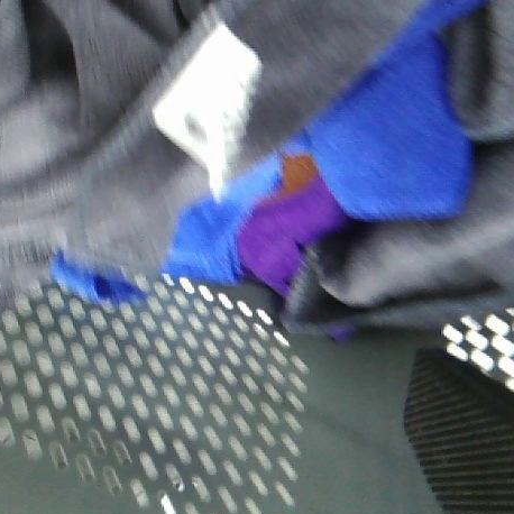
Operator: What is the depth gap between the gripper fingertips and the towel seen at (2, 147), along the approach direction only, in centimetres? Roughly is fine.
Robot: 7cm
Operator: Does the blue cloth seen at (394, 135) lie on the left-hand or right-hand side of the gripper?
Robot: Right
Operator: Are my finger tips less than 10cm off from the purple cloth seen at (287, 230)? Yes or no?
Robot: No
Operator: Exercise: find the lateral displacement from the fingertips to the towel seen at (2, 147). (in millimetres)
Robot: Left: 56mm
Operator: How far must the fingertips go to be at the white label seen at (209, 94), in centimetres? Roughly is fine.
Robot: 6cm
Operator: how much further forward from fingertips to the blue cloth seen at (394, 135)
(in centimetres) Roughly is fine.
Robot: 7cm
